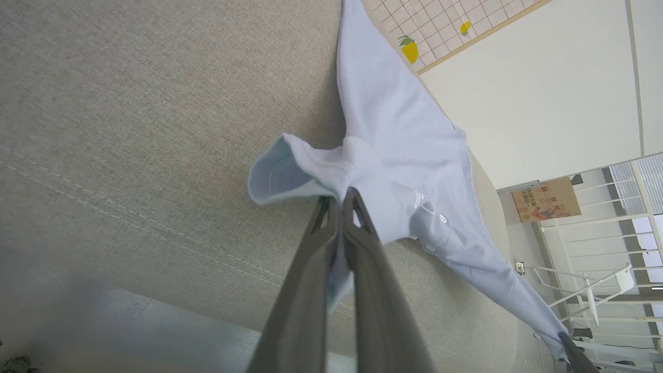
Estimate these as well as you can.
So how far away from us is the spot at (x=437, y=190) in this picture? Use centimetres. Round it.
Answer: 38 cm
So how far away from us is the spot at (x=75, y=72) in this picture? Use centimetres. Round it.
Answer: 14 cm
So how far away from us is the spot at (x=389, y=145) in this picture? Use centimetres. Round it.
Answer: 33 cm
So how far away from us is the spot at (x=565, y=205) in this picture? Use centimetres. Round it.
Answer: 225 cm
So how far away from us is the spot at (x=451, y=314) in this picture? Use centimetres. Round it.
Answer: 37 cm
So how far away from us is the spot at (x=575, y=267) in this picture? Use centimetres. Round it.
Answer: 268 cm
